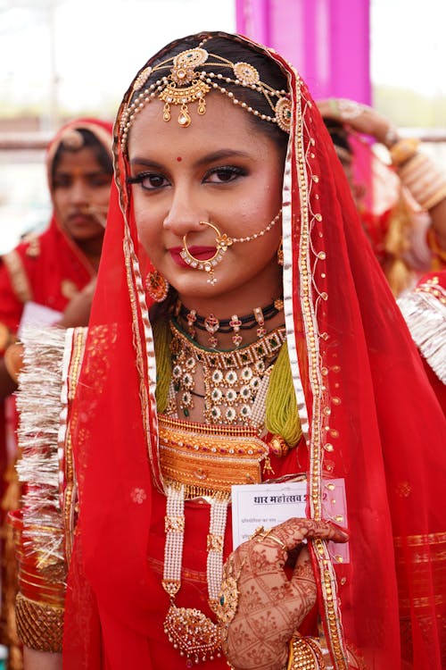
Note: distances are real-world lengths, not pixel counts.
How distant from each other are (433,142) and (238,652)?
2.49m

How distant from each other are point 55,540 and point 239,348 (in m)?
0.51

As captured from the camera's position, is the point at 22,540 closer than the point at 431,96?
Yes

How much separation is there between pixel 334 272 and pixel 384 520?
41cm

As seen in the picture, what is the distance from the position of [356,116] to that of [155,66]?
4.51 feet

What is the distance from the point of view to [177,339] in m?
1.53

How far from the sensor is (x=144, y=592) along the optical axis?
4.39ft

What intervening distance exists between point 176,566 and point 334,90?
2.01 meters

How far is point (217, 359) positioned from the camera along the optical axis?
4.79 ft

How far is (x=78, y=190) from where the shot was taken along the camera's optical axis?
3.00 meters

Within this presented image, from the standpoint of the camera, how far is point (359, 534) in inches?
48.7

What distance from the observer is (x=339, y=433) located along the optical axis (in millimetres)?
1266

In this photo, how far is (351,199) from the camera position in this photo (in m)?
1.39

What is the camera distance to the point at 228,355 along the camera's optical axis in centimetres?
145

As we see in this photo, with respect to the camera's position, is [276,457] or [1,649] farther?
[1,649]

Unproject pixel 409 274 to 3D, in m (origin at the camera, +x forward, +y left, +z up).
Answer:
(2.89, -0.70, 0.22)

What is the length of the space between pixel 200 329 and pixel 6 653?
223 centimetres

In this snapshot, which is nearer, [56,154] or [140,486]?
[140,486]

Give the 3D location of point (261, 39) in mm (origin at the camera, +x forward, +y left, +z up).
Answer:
(2682, -134, 1016)

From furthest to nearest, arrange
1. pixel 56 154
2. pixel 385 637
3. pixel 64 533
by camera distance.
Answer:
pixel 56 154 → pixel 64 533 → pixel 385 637

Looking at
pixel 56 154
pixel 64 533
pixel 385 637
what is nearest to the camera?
pixel 385 637

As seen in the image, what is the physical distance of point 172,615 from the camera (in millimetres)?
1345

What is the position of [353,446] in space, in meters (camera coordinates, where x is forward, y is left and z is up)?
(1.26, -0.21, -0.18)
